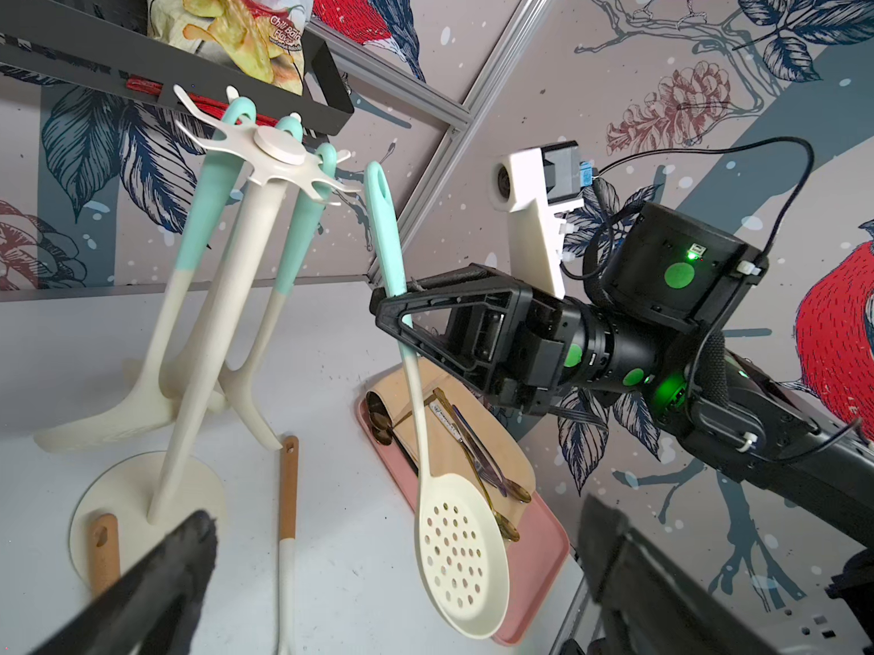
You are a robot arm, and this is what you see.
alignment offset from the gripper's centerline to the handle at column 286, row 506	left 13.8cm / down 32.8cm
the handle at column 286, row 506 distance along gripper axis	25.2cm
